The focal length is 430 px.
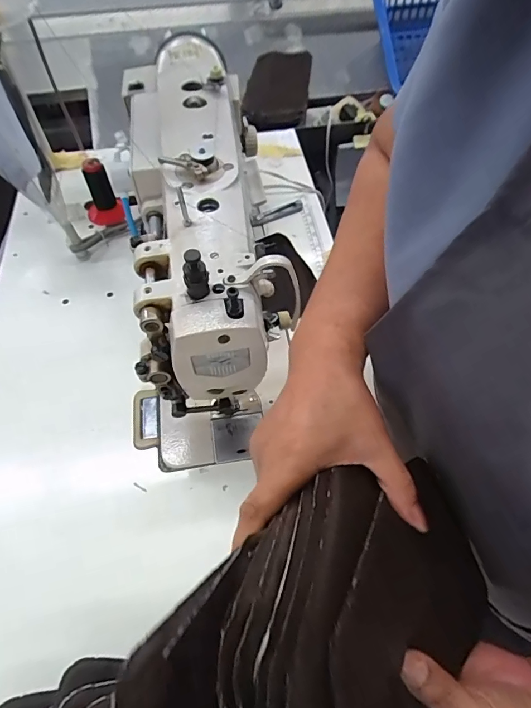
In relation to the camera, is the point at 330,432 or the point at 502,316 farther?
the point at 330,432

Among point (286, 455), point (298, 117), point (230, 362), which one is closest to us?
point (286, 455)

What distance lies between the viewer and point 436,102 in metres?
0.20

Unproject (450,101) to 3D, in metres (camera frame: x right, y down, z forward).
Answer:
(0.085, -0.116, 0.199)

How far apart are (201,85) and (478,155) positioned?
0.47m

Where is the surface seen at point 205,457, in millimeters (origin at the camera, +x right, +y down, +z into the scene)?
(-70, 122, 509)

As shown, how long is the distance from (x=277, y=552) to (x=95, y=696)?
0.912ft

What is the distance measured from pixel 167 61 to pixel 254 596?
0.66m

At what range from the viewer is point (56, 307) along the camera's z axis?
2.096 feet

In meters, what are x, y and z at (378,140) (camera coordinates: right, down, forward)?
(0.093, -0.177, 0.359)

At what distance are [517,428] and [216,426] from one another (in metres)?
0.37

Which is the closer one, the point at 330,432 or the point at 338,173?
the point at 330,432

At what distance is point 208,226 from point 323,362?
0.18 m

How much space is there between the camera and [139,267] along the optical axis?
401 millimetres

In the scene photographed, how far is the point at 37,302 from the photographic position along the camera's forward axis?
25.29 inches

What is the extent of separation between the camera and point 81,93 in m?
1.03

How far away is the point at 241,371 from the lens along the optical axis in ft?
1.27

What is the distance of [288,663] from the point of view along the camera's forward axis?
0.16 metres

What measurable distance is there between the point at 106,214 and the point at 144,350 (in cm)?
43.0

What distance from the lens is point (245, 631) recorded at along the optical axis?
0.538 ft

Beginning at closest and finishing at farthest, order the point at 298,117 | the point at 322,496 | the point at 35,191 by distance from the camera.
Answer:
1. the point at 322,496
2. the point at 35,191
3. the point at 298,117

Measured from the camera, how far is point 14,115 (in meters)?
0.61
